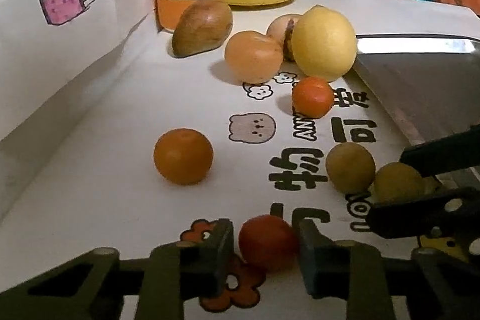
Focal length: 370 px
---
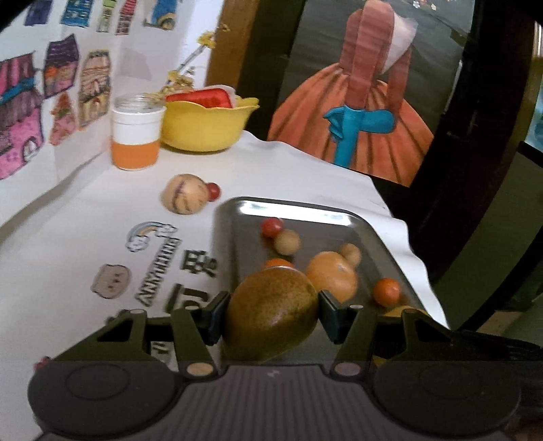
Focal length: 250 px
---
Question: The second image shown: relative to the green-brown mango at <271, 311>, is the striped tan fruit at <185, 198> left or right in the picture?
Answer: Left.

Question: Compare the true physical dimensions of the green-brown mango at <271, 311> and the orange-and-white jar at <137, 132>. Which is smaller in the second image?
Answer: The green-brown mango.

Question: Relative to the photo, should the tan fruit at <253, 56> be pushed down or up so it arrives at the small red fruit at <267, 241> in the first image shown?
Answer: Down.

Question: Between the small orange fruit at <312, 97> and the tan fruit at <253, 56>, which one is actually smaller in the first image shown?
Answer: The small orange fruit.

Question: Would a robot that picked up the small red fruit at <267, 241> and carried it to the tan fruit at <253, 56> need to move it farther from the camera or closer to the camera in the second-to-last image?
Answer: Farther.

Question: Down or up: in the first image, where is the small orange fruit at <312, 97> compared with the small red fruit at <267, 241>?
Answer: Up.

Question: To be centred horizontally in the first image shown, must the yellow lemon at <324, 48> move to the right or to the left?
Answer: Left.

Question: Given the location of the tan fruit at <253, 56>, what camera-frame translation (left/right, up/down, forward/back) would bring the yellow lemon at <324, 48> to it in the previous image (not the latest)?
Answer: Left 0.057 m / down 0.007 m / back 0.001 m.

